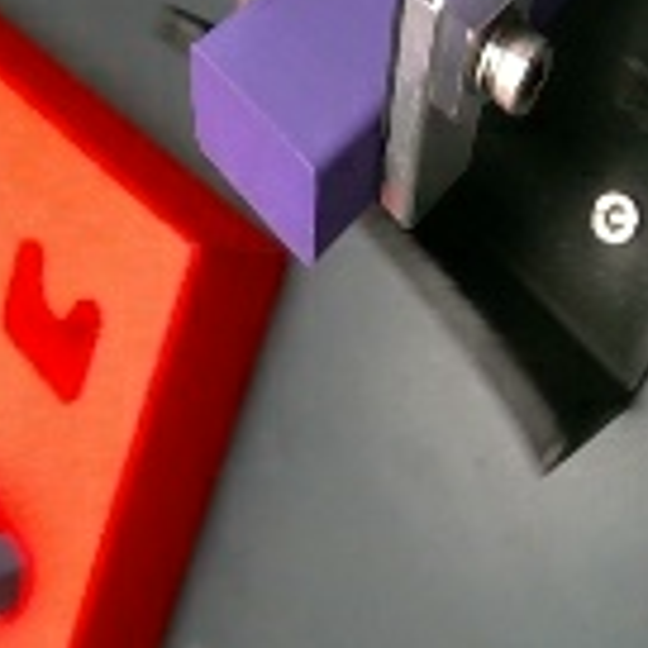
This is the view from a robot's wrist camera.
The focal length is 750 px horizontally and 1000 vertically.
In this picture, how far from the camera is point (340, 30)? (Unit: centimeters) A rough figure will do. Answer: 15 centimeters
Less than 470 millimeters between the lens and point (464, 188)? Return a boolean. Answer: true
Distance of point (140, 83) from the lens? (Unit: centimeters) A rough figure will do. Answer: 29 centimeters
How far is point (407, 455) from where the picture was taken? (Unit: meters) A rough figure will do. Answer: 0.23 meters
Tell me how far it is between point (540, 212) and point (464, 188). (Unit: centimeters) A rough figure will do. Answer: 2 centimeters
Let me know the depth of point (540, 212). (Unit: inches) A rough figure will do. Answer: 8 inches
